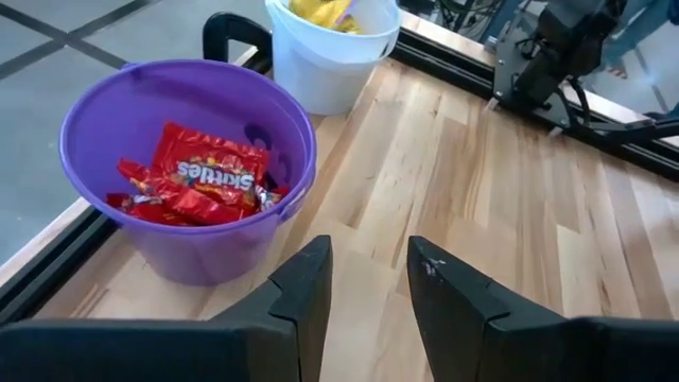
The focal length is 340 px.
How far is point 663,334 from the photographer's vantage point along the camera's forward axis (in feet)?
0.116

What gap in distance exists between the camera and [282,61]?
1.239 ft

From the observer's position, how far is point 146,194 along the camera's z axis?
18.9cm

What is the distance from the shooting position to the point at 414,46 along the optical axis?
569mm

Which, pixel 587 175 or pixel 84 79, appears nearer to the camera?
pixel 587 175

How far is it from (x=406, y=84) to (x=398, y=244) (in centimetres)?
28.0

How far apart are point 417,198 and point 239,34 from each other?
302 millimetres

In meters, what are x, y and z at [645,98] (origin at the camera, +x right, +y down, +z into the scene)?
(2.721, -0.860, 3.047)

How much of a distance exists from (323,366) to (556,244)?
304 millimetres

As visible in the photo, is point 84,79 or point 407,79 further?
point 84,79

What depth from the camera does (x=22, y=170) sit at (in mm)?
1175

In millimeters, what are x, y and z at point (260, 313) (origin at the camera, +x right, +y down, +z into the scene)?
(-14, 21, 59)

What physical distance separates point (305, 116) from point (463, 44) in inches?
19.80

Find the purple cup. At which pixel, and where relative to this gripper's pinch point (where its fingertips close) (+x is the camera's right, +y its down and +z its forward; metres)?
(191, 159), offset (-0.125, -0.045, 0.153)

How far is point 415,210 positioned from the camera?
1.221ft

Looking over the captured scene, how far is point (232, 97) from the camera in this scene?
0.274 metres

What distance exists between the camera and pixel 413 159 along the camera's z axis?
1.375ft
